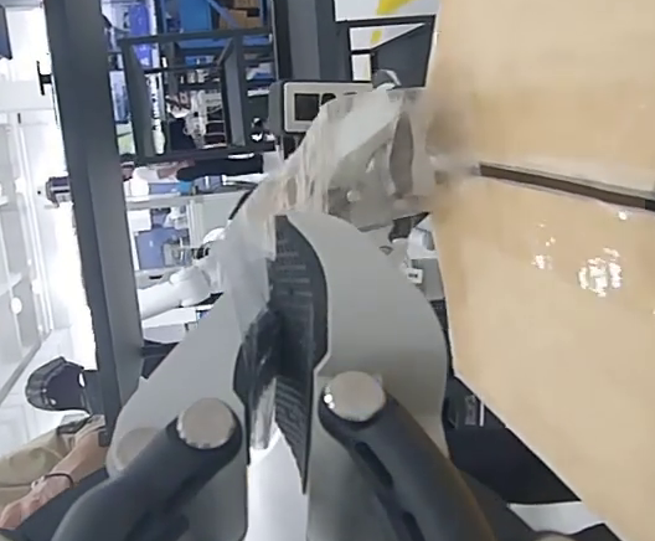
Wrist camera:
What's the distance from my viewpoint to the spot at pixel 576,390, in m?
Along the camera's viewing axis, the spot at pixel 576,390 is 0.228 metres out.

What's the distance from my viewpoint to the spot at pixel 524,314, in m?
Along the camera's viewing axis, the spot at pixel 524,314 is 0.254 metres out.

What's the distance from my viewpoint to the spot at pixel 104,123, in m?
Along the camera's viewing axis, the spot at pixel 104,123 is 0.820 metres out.

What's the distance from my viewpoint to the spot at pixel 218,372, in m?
Along the camera's viewing axis, the spot at pixel 218,372 is 0.095 metres out.

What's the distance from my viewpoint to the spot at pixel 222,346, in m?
Along the camera's viewing axis, the spot at pixel 222,346 is 0.100 metres out.

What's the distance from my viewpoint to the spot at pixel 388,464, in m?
Along the camera's viewing axis, the spot at pixel 388,464 is 0.077 metres out.

